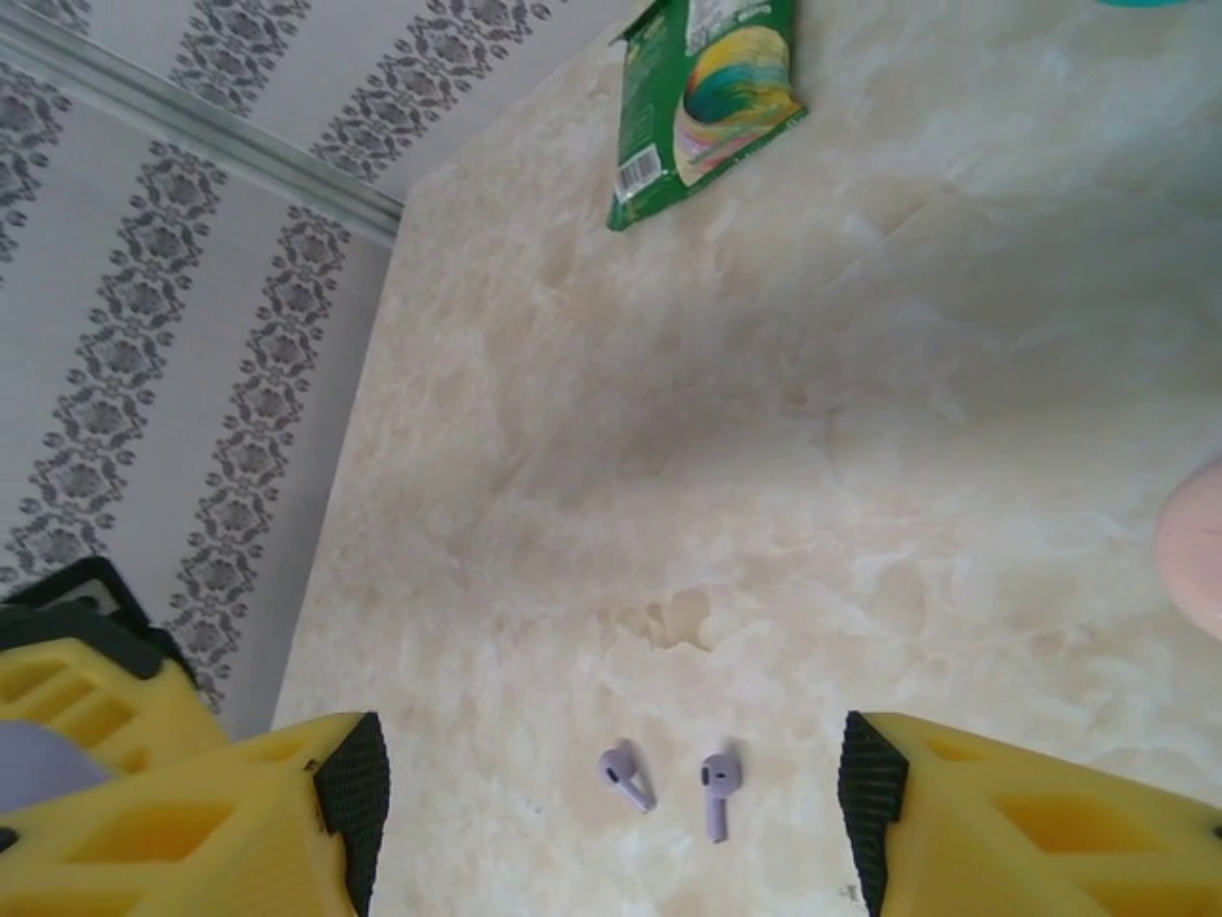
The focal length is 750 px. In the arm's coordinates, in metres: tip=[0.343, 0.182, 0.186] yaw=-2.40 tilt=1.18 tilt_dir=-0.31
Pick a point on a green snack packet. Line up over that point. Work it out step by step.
Green snack packet: at (707, 62)
Where the gripper would land: (1128, 799)
Gap right in the image ≈ -0.078 m
Gap up in the image ≈ 0.351 m
Image right, in the arm's axes = (cos(yaw), sin(yaw)) = (cos(-2.40), sin(-2.40)) = (-0.737, -0.675)
Image up, in the arm's axes = (-sin(yaw), cos(yaw)) = (0.675, -0.737)
Move = gap right × image right + gap up × image up = -0.078 × (-0.737, -0.675) + 0.351 × (0.675, -0.737) = (0.294, -0.206) m
New position = tip + move = (0.343, 0.182) + (0.294, -0.206) = (0.637, -0.024) m
Length of the move = √(0.294² + (-0.206)²) = 0.359 m
Lined up already (within 0.02 m)? 0.359 ≥ 0.02, so no
